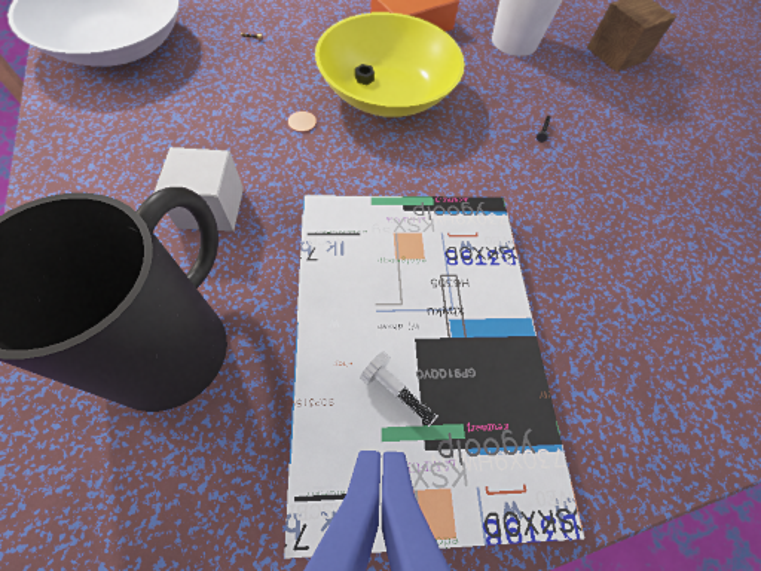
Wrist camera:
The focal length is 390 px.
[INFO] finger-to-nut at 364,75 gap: 32.6 cm
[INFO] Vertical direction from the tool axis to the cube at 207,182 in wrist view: up
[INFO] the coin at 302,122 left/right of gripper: left
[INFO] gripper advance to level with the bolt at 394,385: 6.8 cm
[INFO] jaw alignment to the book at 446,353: right 3.6 cm, then up 1.1 cm
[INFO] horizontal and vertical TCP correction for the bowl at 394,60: right 0.7 cm, then up 23.7 cm
